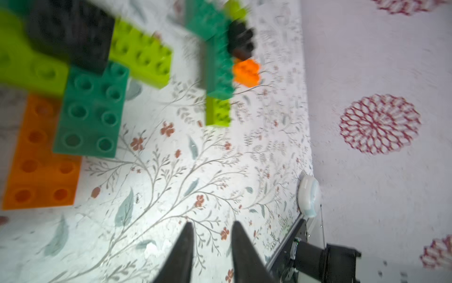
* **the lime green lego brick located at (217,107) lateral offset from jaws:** right 0.1 inches
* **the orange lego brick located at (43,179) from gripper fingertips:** 4.1 inches
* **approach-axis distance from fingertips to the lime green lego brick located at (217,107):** 5.6 inches
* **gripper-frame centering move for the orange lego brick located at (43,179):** left 3.9 inches; up 1.1 inches
